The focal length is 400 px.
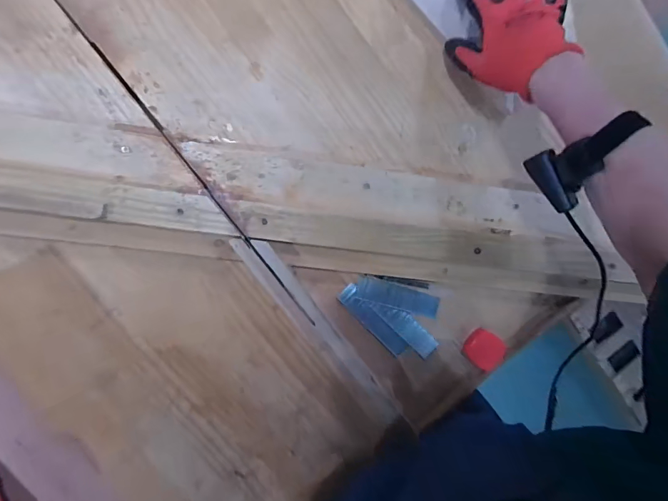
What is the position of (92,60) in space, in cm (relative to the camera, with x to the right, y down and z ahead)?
(-27.8, -21.9, 45.7)

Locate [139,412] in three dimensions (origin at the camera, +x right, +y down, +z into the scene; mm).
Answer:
(-239, 200, 489)

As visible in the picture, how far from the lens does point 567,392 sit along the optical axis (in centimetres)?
65.5

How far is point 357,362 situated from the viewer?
48.6 centimetres

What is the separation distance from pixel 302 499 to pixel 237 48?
1.915ft

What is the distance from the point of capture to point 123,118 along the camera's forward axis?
46.5 cm

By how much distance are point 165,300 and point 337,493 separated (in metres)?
0.346

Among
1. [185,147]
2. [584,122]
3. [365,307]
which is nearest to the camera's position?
[584,122]

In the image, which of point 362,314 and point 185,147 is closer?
point 185,147

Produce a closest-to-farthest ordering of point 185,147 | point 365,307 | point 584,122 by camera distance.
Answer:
1. point 584,122
2. point 185,147
3. point 365,307

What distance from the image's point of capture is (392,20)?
0.485 metres

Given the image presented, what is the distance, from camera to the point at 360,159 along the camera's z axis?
502 mm

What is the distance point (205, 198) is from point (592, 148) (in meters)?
0.393

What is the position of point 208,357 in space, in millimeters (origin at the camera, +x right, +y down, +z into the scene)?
(-158, 134, 499)

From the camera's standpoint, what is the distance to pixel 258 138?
19.12 inches

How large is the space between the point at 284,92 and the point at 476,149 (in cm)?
25.7

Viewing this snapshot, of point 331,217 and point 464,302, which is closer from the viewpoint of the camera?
point 331,217

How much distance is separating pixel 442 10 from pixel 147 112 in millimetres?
383

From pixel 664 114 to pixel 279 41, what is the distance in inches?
21.19

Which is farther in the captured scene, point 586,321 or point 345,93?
point 586,321

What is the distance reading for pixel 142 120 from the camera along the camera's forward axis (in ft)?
1.530

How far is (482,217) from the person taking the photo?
0.515 metres

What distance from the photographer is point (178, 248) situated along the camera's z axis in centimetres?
47.7
